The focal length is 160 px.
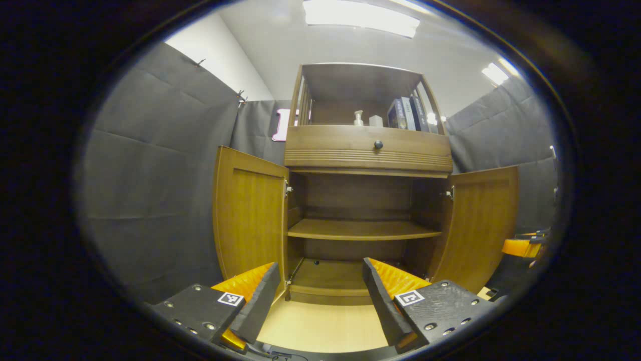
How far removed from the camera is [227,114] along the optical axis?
972 millimetres

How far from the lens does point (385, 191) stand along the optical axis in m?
0.761

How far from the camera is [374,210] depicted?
757 mm

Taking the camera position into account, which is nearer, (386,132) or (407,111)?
(386,132)

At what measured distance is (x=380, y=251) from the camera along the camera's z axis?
0.724 meters

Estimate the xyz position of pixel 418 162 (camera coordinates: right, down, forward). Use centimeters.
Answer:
(29.0, -6.4, 40.3)

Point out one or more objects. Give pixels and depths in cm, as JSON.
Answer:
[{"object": "wooden shoe cabinet", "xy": [368, 150], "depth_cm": 42.8}, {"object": "small bottle", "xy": [358, 118], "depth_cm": 70.4}]

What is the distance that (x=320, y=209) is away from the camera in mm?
766

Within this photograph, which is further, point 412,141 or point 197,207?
point 197,207

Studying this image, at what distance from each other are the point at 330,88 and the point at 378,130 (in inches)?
19.46

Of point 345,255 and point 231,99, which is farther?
point 231,99

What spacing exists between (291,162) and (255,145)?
0.795 meters

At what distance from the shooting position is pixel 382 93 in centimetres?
68.6

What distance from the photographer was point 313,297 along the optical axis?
42.2cm

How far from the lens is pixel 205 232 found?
743 millimetres

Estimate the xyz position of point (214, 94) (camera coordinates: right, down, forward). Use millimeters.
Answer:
(-759, -720, 799)

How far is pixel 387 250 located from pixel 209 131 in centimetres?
134.7

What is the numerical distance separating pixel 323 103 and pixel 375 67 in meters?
0.407
